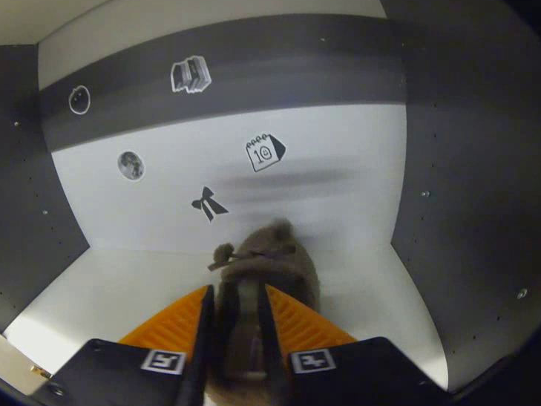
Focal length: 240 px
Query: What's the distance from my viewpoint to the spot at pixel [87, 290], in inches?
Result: 8.7 in
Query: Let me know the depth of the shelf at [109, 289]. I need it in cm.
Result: 23.2 cm
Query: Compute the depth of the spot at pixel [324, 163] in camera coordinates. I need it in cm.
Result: 25.3 cm
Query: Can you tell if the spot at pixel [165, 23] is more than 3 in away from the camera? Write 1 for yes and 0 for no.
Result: 1
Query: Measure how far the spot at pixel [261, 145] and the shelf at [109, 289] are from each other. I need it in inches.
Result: 10.8 in
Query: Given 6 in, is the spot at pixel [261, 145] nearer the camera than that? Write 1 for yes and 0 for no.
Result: 0
